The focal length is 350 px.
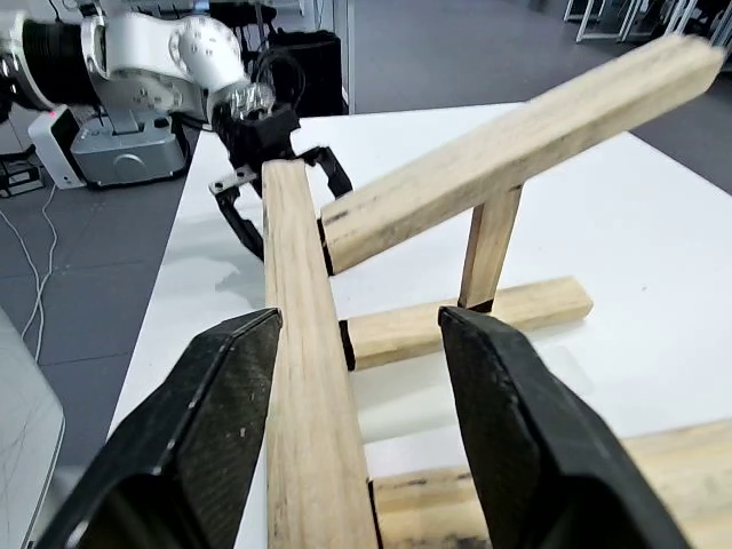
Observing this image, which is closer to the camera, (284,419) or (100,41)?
(284,419)

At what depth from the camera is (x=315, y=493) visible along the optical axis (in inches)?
3.63

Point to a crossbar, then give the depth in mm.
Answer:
[400, 336], 259 mm

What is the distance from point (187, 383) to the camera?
6.1cm

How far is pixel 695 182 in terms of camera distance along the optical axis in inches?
17.43

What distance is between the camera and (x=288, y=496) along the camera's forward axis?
92mm

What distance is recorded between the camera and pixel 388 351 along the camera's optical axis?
0.256m

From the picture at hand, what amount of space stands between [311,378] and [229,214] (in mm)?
232

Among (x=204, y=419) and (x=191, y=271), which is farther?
(x=191, y=271)

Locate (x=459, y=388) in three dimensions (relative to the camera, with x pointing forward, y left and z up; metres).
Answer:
(0.084, -0.024, -0.022)

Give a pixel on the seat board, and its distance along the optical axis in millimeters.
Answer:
(310, 434), 104 millimeters

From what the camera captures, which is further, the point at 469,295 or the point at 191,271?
the point at 191,271

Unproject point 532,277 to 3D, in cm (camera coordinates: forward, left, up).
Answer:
(33.0, -16.2, 1.9)

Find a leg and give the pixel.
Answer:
(515,149)

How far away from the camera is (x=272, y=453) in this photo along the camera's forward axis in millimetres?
101

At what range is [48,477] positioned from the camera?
7.44 inches

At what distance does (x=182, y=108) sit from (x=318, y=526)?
1.216 ft

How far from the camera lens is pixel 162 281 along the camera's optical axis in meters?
0.342

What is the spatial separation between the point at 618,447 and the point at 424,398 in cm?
20.0

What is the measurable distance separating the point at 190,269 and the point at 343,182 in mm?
179
